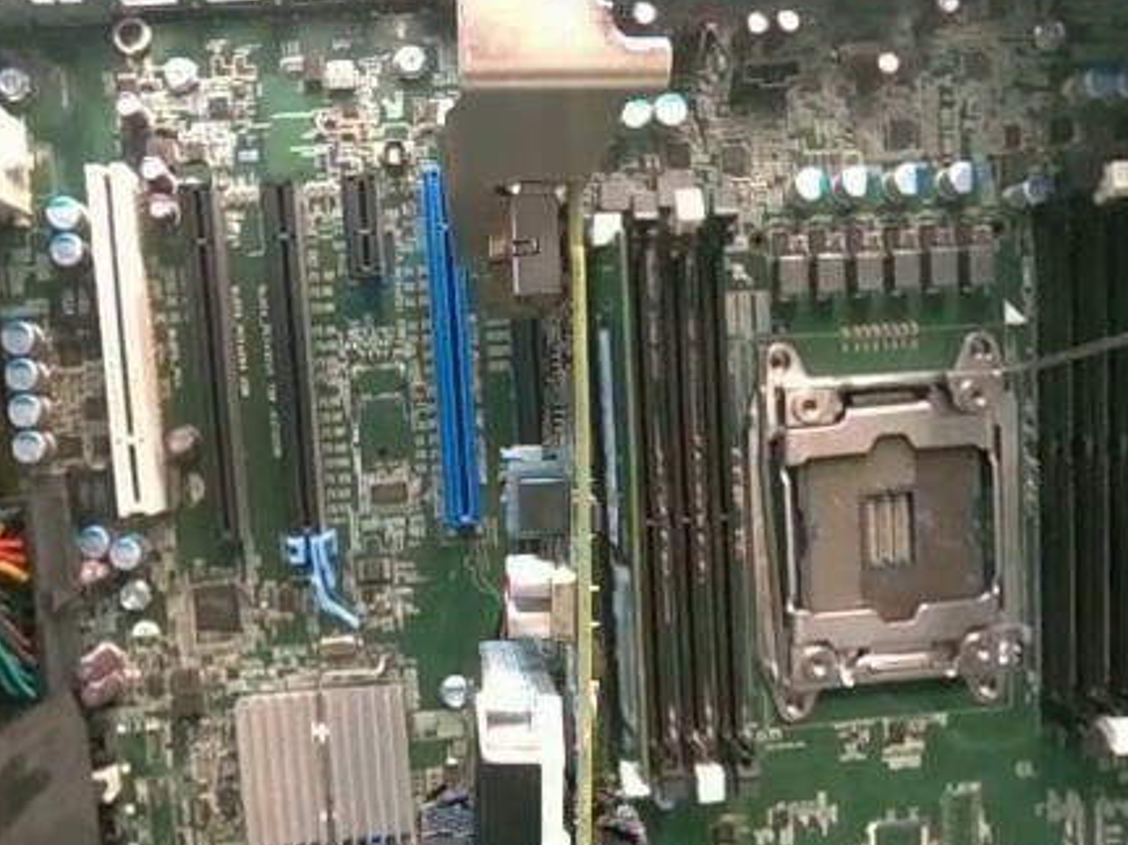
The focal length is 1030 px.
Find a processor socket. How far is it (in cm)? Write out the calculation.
Location: (893, 532)
Edges: (879, 375), (896, 680)
Apparent span = √((896 − 879)² + (680 − 375)²) = 305 px
True span ≈ 8.3 cm
Depth = focal length × true span ÷ apparent span = 1030 × 8.3 ÷ 305 = 28.0 cm
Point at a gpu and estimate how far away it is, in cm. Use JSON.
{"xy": [527, 786], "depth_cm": 12.3}
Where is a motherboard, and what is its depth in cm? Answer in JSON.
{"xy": [362, 417], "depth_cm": 27.1}
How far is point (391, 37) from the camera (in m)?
0.263
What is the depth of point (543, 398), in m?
0.270
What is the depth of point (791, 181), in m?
0.267
